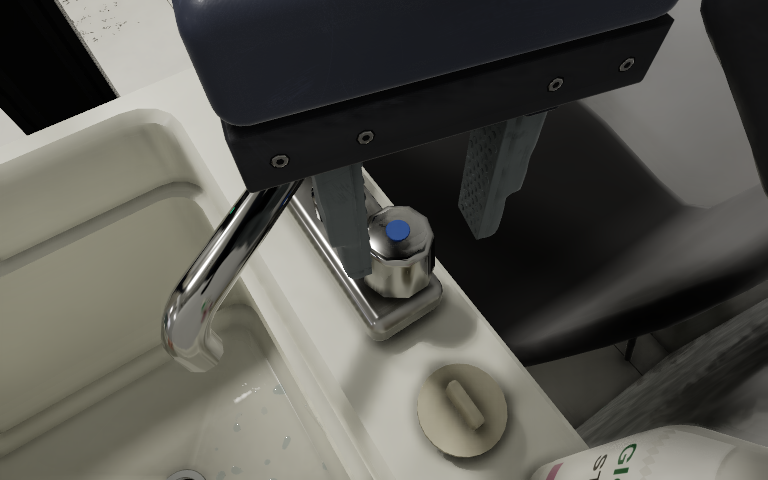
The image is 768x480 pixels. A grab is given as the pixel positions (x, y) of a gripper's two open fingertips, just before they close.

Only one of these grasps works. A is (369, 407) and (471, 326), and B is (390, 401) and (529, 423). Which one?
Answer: B

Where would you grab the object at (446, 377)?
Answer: [[407, 372], [517, 454]]

